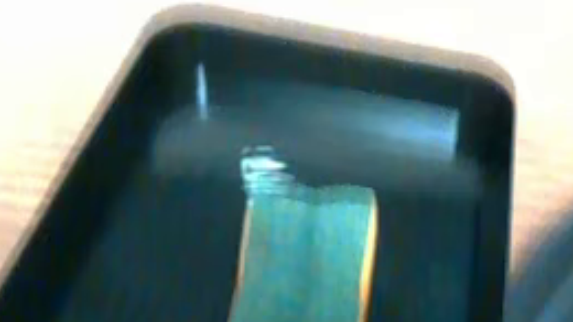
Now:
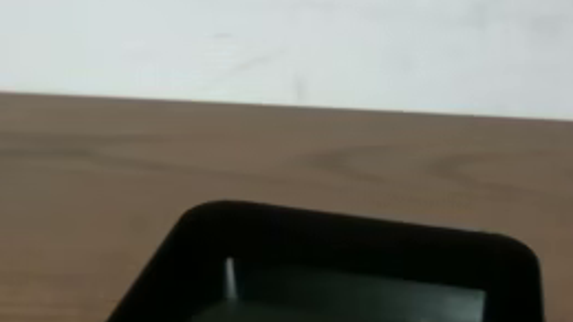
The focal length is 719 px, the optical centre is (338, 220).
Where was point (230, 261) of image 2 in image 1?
[201, 76]
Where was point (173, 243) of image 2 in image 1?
[141, 59]
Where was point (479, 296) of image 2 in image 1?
[451, 126]
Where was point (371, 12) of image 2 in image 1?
out of view
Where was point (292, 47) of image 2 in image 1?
out of view
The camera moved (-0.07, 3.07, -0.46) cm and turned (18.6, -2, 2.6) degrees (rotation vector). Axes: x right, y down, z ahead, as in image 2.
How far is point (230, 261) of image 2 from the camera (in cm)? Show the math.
Same point in image 1: (201, 76)
Lens distortion: small
With the camera's turn undone = (201, 76) rotated by (-18.6, 2, -2.6) degrees = (227, 318)
Disparity in y = 318 - 261 = 57 px
Pixels from centre = 318 - 220 = 98 px
Depth = (focal length × move down - pixels from centre × move ahead) / disparity = (719 × 3.07 - 98 × (-0.46)) / 57 = (2207.33 - (-45.08)) / 57 = 2252.41 / 57 = 39.5 cm
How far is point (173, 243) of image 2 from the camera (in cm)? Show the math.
Same point in image 1: (141, 59)
Lens distortion: small
With the camera's turn undone = (141, 59) rotated by (-18.6, 2, -2.6) degrees = (169, 304)
Disparity in y = 304 - 243 = 61 px
Pixels from centre = 304 - 220 = 84 px
Depth = (focal length × move down - pixels from centre × move ahead) / disparity = (719 × 3.07 - 84 × (-0.46)) / 61 = (2207.33 - (-38.64)) / 61 = 2245.97 / 61 = 36.8 cm
